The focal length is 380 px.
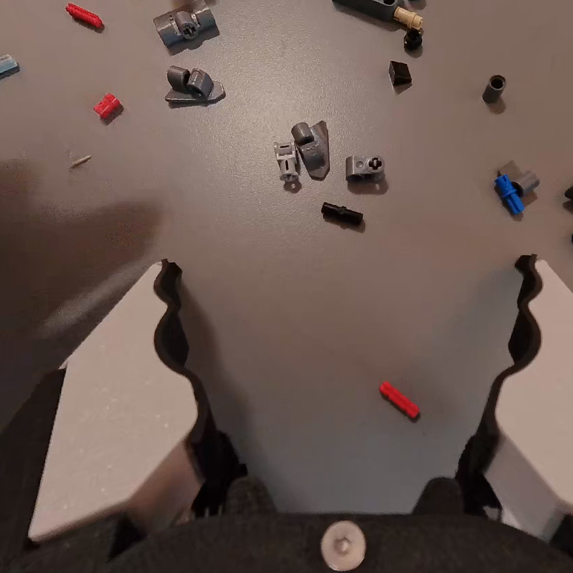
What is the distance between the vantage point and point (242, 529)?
0.173ft

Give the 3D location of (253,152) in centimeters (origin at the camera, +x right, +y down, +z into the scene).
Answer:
(-1.1, -5.5, 16.0)

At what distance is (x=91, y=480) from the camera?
0.219 feet

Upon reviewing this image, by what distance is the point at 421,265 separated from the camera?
0.139 meters

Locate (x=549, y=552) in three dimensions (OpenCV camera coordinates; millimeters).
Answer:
(34, 35, 44)

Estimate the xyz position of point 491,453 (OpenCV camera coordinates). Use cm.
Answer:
(3.9, 3.1, 6.5)

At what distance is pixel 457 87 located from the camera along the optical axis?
14.9 centimetres

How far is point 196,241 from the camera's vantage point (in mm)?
157

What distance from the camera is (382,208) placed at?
14.6 cm

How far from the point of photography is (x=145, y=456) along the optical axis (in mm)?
69

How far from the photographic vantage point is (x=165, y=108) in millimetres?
171

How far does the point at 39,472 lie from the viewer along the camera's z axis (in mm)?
69
